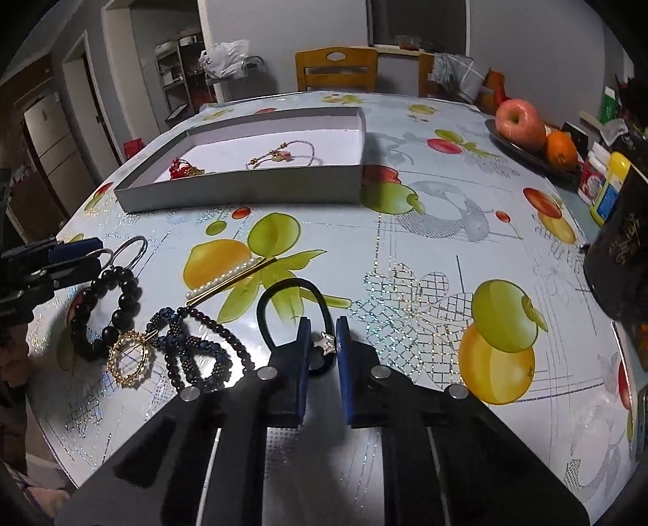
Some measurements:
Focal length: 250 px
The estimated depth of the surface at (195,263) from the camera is 0.175 m.
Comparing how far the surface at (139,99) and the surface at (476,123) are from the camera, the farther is the surface at (139,99).
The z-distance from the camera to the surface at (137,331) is 0.135 m.
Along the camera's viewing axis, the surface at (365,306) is 0.141 m out.
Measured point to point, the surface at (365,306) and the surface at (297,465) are 0.095 m apart.
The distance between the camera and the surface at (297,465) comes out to 0.086 m.
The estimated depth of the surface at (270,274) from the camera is 0.163 m.
